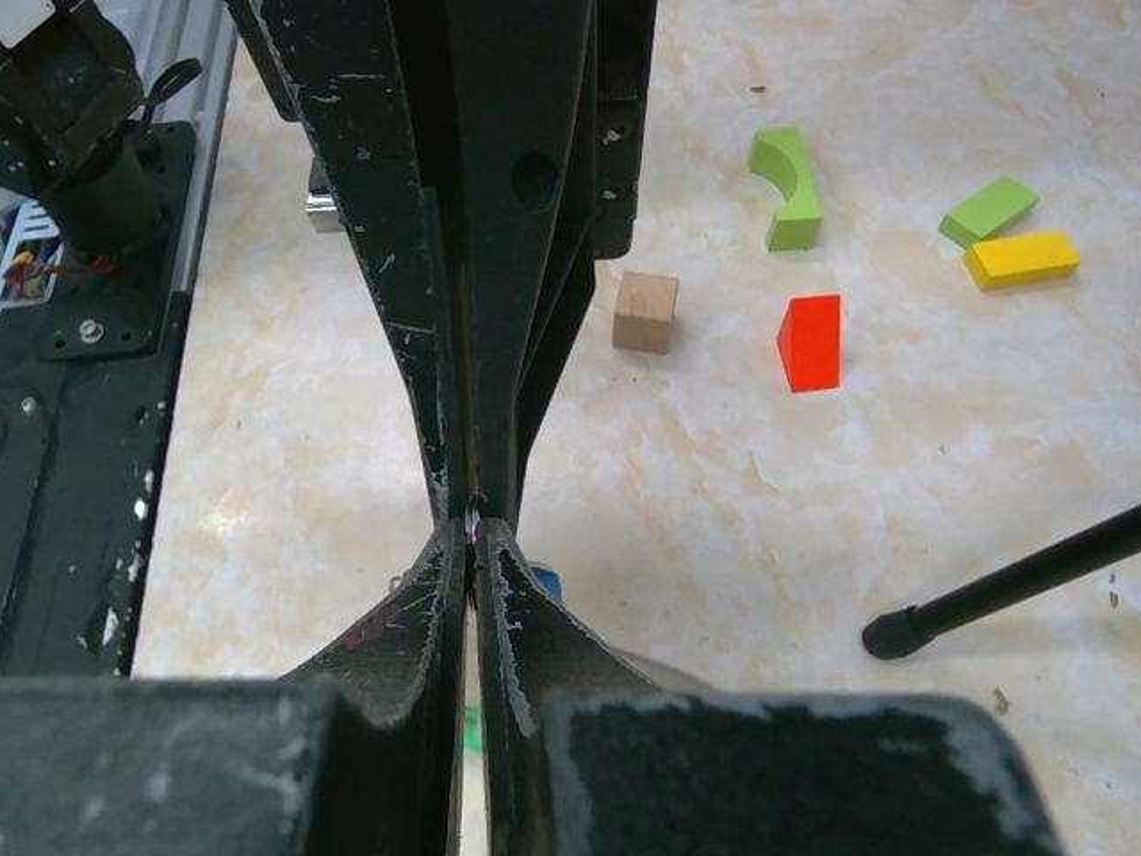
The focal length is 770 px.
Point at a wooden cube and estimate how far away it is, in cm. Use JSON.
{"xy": [644, 302], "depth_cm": 40.0}
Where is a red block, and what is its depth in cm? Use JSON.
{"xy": [813, 316], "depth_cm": 38.9}
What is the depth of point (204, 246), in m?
0.492
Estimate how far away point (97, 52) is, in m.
0.386
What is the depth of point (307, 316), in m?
0.455
